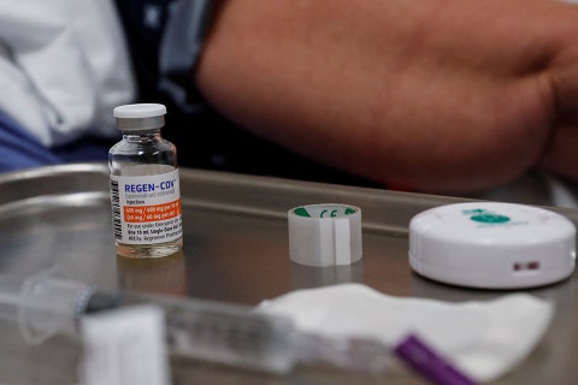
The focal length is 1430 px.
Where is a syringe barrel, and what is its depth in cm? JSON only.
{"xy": [217, 332], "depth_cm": 43.7}
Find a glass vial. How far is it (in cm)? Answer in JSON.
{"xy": [145, 184], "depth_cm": 54.0}
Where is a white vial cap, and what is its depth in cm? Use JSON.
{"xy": [140, 117], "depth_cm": 54.2}
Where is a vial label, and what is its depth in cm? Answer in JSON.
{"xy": [146, 208], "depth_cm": 54.2}
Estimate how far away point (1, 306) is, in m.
0.472
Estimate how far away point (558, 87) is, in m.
0.612
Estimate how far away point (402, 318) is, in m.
0.452
